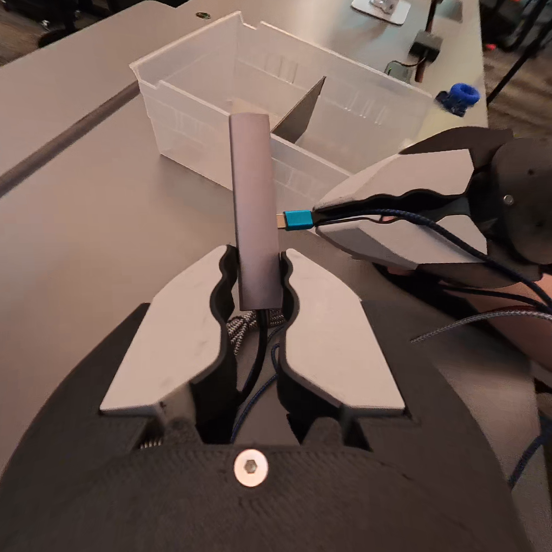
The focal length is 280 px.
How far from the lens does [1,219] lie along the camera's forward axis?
26.5 centimetres

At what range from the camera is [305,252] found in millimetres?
327

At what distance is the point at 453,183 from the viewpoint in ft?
0.53

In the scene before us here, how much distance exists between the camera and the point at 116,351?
0.07 metres

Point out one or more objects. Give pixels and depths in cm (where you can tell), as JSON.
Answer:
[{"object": "plug", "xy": [298, 220], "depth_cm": 15.0}, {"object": "clear plastic divided bin", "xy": [287, 116]}, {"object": "grey table", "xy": [69, 225], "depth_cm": 27.7}, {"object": "slim grey hub", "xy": [253, 196], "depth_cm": 14.2}]

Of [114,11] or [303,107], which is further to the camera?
[114,11]

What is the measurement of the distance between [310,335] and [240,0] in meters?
0.99

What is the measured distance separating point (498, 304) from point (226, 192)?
1.030 feet

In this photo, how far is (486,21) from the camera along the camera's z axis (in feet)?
5.10

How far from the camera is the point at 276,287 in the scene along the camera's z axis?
13.6 cm

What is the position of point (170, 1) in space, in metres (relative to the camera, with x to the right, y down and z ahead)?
(-0.302, -0.777, 0.771)

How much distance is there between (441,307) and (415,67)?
0.71 meters

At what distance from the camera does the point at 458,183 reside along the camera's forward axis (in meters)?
0.16

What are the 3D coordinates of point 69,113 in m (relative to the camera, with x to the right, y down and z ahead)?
(-0.275, -0.216, 0.355)

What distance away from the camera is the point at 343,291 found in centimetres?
10.0

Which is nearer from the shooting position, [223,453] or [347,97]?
[223,453]

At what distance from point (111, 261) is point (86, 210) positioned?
72mm
